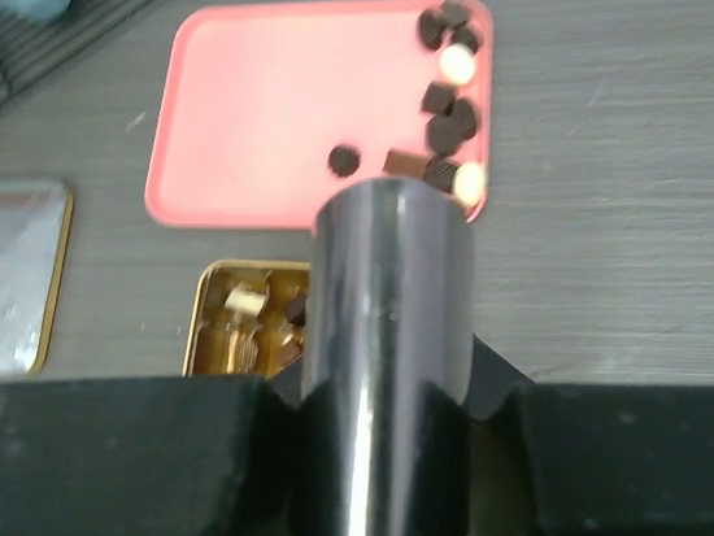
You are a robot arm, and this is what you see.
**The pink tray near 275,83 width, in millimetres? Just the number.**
248

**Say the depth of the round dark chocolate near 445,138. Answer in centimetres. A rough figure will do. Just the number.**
42

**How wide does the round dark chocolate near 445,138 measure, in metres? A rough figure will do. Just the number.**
0.03

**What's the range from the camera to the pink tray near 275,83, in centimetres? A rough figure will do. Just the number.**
48

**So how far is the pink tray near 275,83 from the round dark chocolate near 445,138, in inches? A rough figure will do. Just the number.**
7

